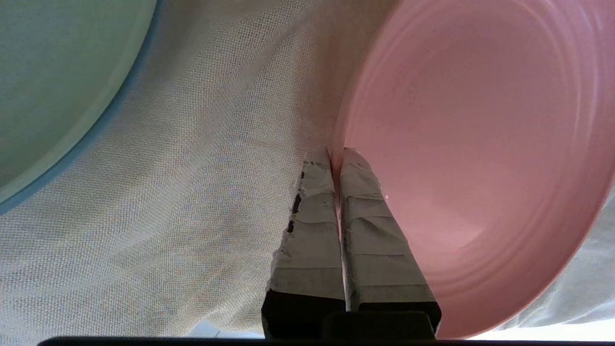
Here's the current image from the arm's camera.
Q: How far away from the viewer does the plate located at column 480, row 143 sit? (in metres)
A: ~0.177 m.
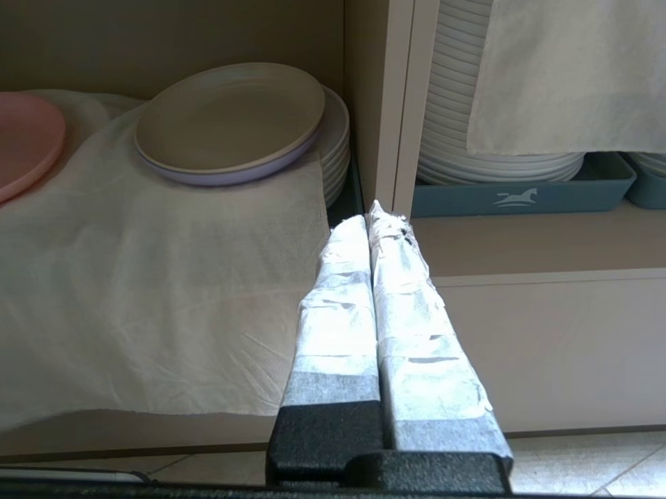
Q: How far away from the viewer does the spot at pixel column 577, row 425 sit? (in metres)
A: ~0.647 m.
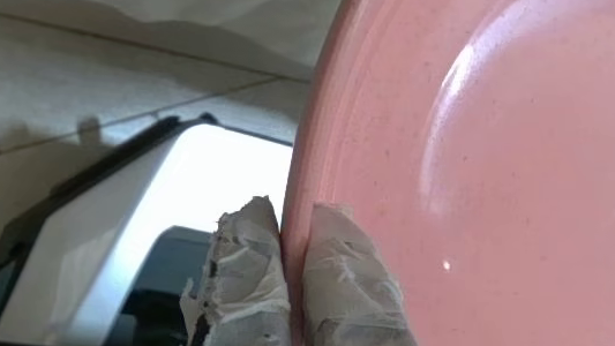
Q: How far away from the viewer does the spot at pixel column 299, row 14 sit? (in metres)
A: ~0.549 m.
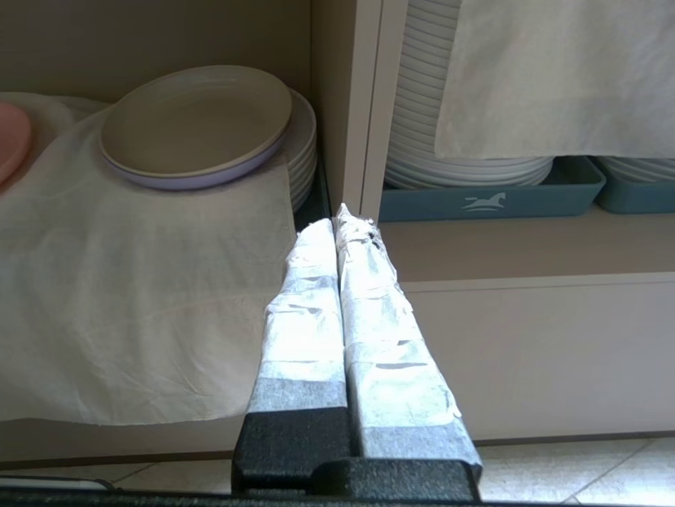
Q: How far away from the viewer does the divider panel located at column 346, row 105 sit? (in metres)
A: ~0.311 m.
